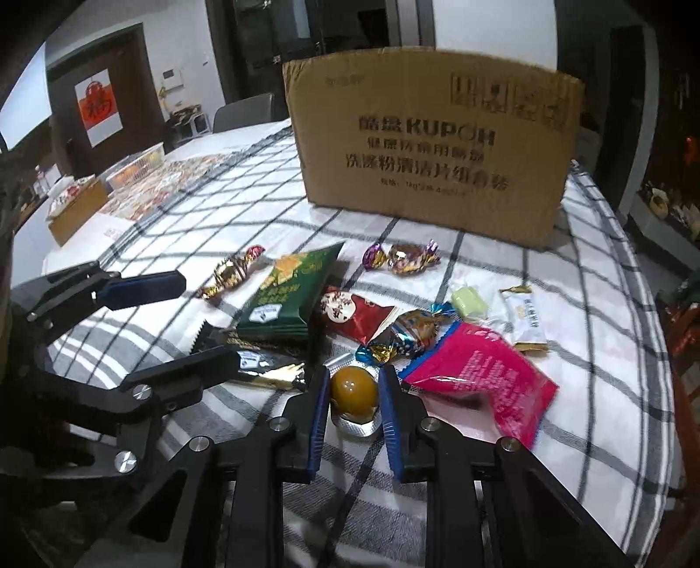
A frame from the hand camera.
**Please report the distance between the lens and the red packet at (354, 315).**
The depth is 14.6 cm.

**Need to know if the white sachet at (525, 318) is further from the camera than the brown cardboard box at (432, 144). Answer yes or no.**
no

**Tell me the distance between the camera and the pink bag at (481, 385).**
10.2 cm, roughly.

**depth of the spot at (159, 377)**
7.8 cm or so.

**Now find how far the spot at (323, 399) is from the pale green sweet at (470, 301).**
Roughly 10.9 cm in a straight line.

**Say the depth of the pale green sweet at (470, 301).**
Roughly 15.6 cm from the viewpoint.

